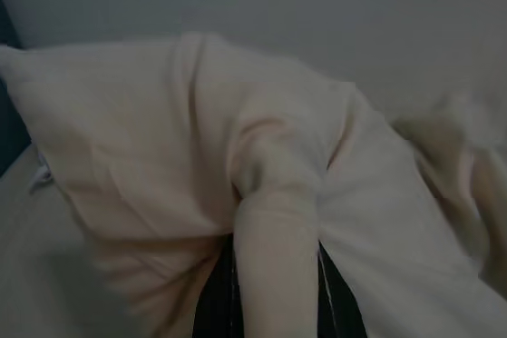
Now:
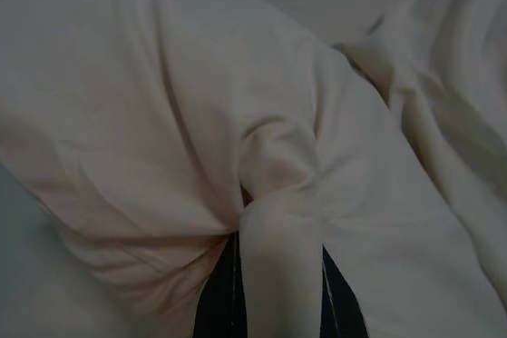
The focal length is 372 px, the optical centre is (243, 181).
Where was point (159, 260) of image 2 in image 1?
moved
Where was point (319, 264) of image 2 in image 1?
on the gripper
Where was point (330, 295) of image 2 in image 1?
on the gripper
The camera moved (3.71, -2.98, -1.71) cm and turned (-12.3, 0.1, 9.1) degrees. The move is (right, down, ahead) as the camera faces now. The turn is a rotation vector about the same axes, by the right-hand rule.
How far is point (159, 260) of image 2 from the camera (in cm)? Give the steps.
Same point in image 1: it moved, so can't triangulate
Estimated depth ~ 11.1 cm
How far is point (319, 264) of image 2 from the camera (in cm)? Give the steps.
Same point in image 1: it moves with the camera, so can't triangulate
Estimated depth ~ 7.2 cm
